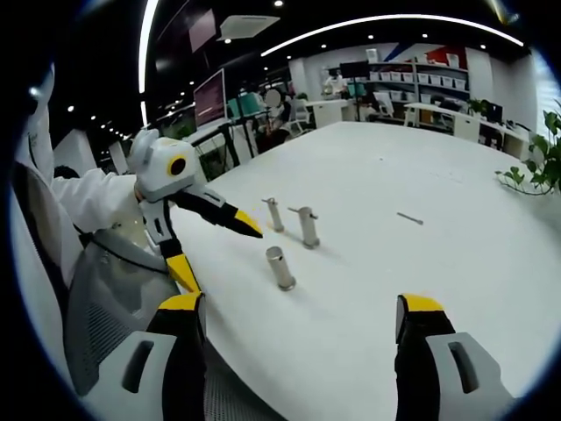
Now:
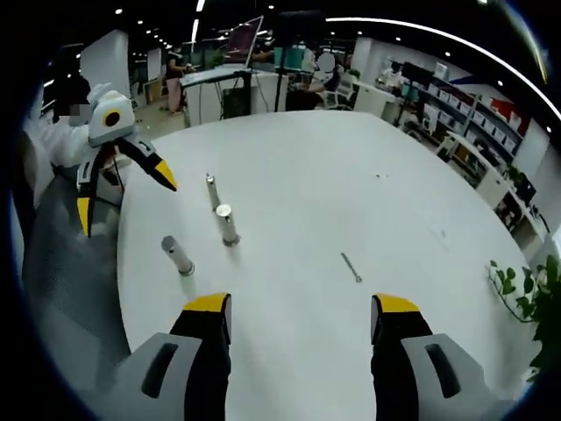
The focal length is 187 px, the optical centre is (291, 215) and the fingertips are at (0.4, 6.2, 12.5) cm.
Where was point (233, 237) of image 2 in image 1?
[314, 239]
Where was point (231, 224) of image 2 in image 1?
[313, 223]
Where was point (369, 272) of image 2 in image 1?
[424, 215]
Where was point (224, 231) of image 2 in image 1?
[304, 236]
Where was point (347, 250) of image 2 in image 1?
[399, 209]
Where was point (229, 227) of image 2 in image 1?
[310, 228]
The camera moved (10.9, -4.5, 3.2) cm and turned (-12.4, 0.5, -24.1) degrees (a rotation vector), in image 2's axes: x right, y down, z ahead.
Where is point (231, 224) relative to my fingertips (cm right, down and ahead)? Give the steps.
Match in image 1: (313, 223)
Lens distortion: small
Without the rotation = (313, 223) rotated by (12.4, -0.5, 24.1) degrees = (315, 192)
Disparity in x = 315 - 231 = 84 px
Pixels from centre = 315 - 291 = 24 px
Depth = (focal length * move right - pixels from centre * move ahead) / disparity = (187 * 10.9 - 24 * 3.2) / 84 = (2038.3 - 76.8) / 84 = 1961.5 / 84 = 23.4 cm
Right of the camera ≈ -7.7 cm
Down from the camera ≈ 1.2 cm
From the fingertips = (right, down, depth) - fingertips = (-7.7, 1.2, 23.4) - (0.4, 6.2, 12.5) = (-8.1, -5.0, 10.9) cm
Between the fingers? no
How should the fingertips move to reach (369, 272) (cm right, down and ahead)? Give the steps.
Match in image 1: (424, 215)
Lens distortion: too large to triangulate
Estimated depth ≈ 25.2 cm
Right of the camera ≈ 11.6 cm
Down from the camera ≈ 8.5 cm
From the fingertips = (right, down, depth) - fingertips = (11.6, 8.5, 25.2) - (0.4, 6.2, 12.5) = (11.2, 2.3, 12.7) cm
Between the fingers? no
